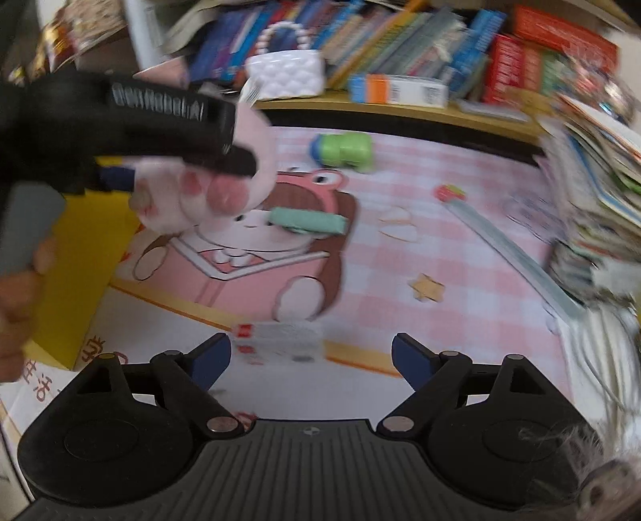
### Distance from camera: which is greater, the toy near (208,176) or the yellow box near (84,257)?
The yellow box.

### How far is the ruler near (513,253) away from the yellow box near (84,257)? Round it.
40 cm.

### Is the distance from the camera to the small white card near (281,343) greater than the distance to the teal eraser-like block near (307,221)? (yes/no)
No.

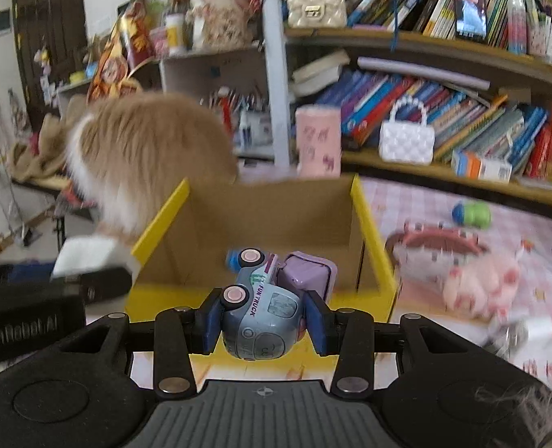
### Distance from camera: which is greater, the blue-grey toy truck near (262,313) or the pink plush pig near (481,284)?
The pink plush pig.

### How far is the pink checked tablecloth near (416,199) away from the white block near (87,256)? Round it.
59 cm.

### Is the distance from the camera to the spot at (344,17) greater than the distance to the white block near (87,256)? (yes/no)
Yes.

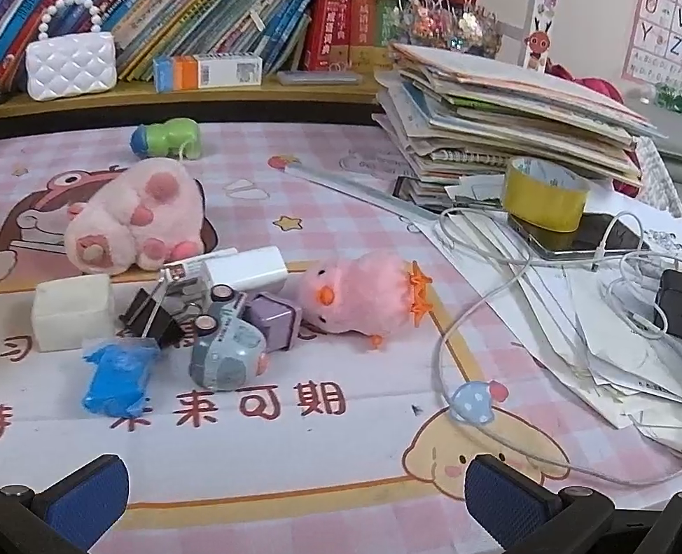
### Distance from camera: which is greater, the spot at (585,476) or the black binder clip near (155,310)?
The black binder clip near (155,310).

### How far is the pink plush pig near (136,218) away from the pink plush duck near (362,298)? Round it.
17 cm.

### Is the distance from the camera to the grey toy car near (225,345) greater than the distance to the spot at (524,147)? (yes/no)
No.

